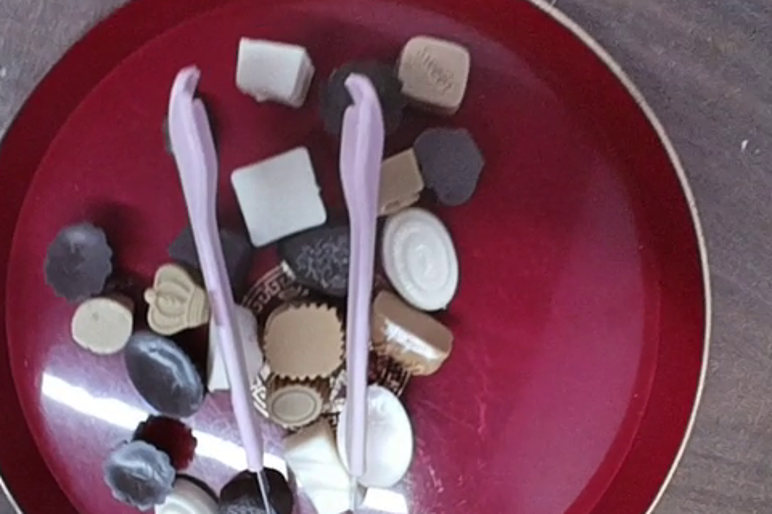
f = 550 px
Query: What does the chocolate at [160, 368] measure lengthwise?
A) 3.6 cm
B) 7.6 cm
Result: A
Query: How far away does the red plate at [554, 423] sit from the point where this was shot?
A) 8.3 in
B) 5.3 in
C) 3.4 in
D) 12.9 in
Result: A
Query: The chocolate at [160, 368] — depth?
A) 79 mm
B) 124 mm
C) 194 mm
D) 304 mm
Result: C
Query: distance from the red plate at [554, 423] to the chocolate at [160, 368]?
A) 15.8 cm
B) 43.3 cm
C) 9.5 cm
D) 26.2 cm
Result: A
